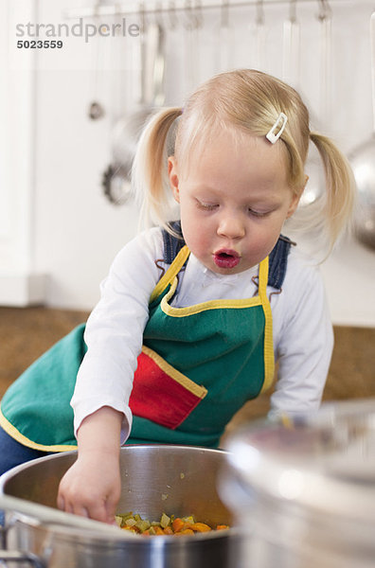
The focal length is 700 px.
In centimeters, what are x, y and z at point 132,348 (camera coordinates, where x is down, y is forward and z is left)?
(6, 68, 5)

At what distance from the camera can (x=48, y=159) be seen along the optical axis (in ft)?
4.75

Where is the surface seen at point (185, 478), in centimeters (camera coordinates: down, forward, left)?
(18, 63, 0)

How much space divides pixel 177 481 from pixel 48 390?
0.31 m

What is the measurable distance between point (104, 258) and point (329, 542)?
1.18 metres

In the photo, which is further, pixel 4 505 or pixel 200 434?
pixel 200 434

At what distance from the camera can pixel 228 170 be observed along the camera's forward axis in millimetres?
636

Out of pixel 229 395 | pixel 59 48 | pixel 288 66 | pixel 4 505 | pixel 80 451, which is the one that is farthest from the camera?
pixel 59 48

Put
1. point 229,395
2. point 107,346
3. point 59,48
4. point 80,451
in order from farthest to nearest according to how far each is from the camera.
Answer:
point 59,48 > point 229,395 > point 107,346 > point 80,451

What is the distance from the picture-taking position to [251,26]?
1256 millimetres

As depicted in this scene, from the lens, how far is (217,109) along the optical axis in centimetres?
68

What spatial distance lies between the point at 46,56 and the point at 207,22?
36 cm

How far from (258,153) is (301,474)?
1.38 ft

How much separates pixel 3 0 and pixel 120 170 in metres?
0.51

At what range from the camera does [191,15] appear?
1295 mm

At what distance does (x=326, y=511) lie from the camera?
0.85 feet

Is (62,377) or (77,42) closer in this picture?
(62,377)

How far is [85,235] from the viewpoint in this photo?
4.69 feet

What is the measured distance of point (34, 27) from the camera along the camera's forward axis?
146 cm

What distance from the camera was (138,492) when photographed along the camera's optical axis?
0.64 metres

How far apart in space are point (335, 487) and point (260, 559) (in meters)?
0.06

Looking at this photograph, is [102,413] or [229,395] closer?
[102,413]

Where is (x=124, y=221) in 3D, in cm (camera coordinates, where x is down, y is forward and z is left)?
(-12, 138, 12)
